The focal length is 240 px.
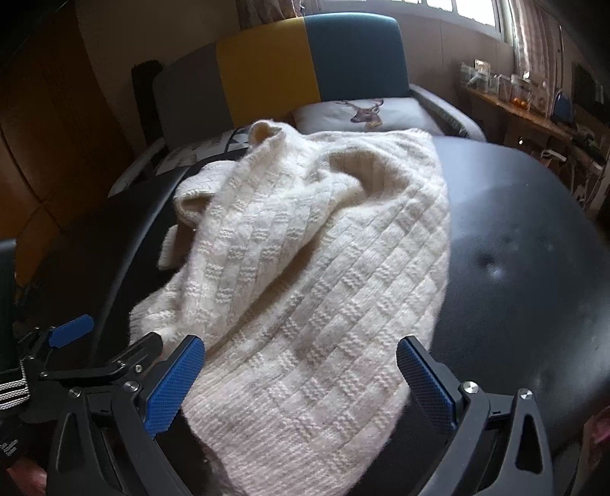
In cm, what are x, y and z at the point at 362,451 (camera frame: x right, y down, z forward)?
(3.8, 11.0, 10.5)

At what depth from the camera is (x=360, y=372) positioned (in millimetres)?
133

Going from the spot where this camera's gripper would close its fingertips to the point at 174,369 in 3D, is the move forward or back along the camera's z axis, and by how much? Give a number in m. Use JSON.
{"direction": "back", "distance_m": 0.051}

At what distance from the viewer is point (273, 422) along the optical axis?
131 mm

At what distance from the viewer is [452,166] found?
0.305m

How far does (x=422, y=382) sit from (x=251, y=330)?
0.142m

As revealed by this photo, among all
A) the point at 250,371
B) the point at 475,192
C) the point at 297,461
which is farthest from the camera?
the point at 475,192

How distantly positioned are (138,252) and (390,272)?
371 millimetres

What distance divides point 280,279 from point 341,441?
14.1 centimetres

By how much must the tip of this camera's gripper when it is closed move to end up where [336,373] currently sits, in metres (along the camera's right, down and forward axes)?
(0.023, 0.031, 0.008)

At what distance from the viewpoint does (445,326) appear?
0.174 m

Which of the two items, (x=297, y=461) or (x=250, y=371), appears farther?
(x=250, y=371)

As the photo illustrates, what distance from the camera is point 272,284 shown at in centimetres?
20.9

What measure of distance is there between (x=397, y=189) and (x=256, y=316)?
7.59 inches

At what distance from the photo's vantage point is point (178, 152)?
795 mm

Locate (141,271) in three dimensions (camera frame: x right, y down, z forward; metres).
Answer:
(-0.236, 0.007, 0.296)

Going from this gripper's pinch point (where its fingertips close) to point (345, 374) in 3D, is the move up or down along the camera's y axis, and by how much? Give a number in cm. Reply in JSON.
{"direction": "down", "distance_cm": 3.1}

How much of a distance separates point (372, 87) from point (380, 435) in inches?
40.04

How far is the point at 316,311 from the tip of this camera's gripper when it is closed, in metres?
0.040

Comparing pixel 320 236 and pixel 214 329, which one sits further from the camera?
pixel 320 236

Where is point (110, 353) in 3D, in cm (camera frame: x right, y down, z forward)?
(-24.5, 11.2, 21.8)

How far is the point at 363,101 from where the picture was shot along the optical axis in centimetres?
66.1

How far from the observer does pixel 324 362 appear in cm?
14.5

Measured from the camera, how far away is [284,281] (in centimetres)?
20.5

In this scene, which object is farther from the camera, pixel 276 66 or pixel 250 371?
pixel 276 66

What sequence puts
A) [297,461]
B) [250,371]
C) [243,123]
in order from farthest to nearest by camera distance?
[243,123]
[250,371]
[297,461]

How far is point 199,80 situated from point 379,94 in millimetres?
757
